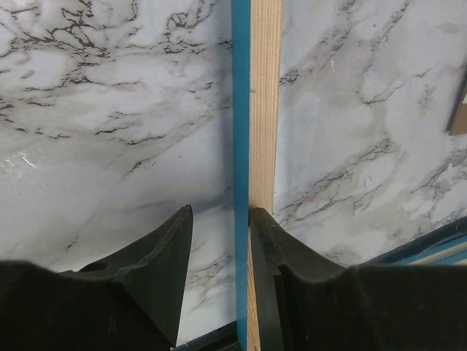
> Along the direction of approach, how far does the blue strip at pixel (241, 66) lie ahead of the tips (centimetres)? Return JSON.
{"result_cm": 4}
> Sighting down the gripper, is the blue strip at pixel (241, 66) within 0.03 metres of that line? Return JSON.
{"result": false}
